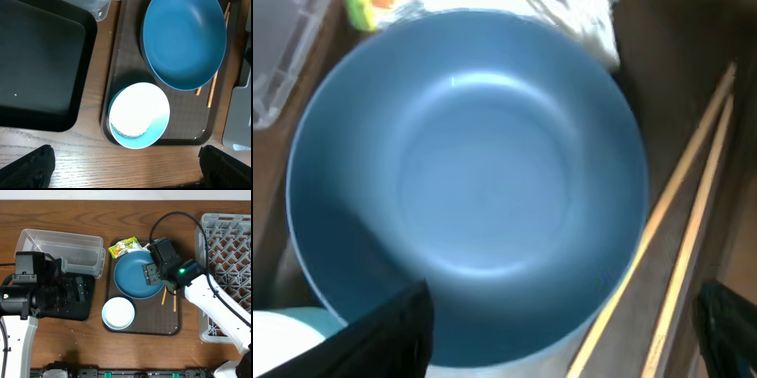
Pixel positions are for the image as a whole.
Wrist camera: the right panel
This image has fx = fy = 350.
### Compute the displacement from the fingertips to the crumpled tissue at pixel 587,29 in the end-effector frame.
1.8 cm to the right, 6.8 cm up, 17.1 cm forward

